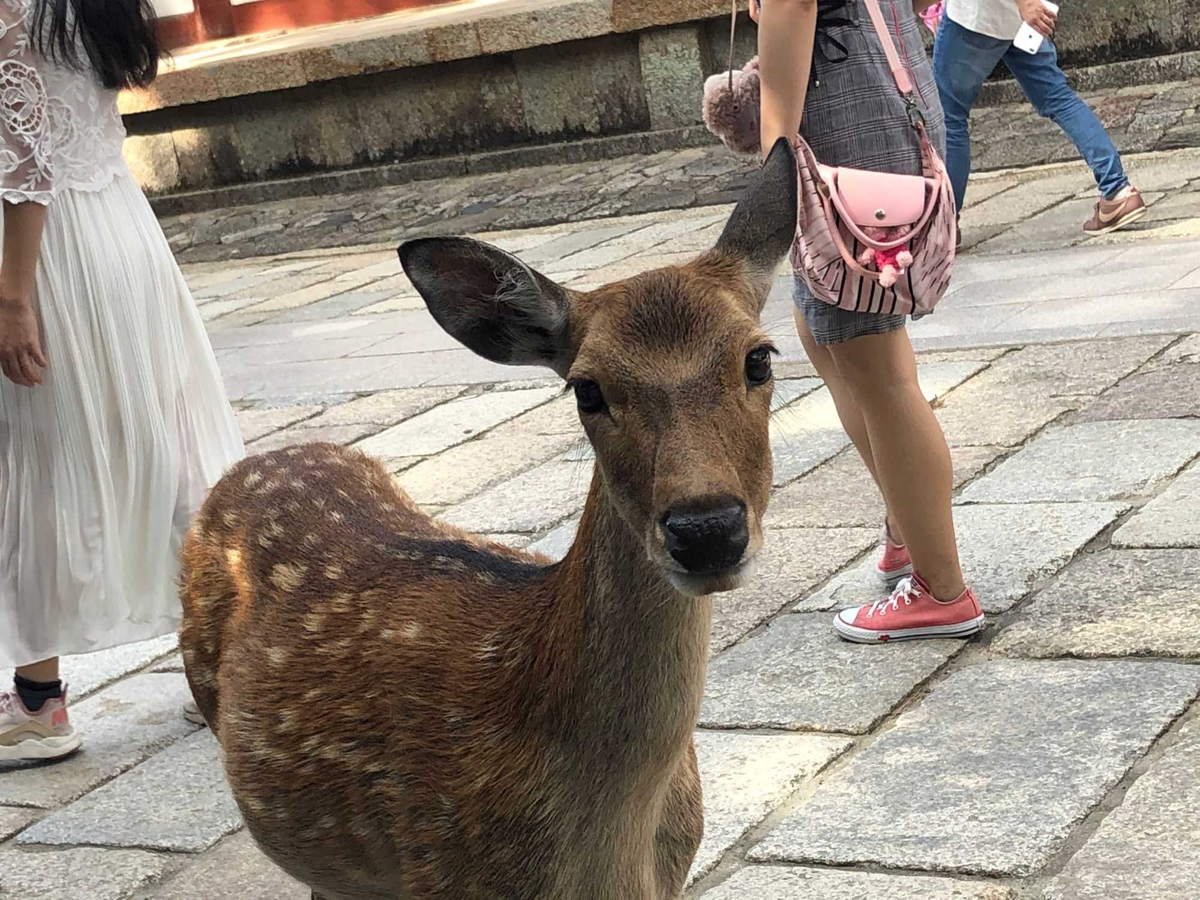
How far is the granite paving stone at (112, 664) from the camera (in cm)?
518.4
